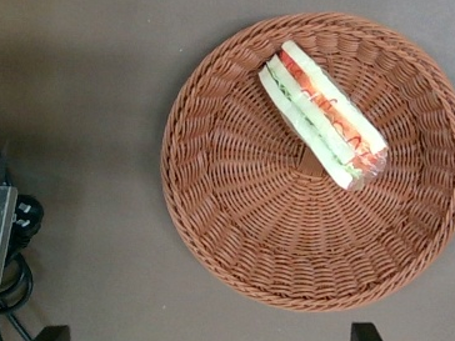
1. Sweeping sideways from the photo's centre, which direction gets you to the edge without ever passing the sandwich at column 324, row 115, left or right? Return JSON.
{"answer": "left"}
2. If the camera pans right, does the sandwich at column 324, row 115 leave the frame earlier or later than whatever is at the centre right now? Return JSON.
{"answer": "later"}
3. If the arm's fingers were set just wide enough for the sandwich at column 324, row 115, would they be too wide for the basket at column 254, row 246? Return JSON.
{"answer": "no"}
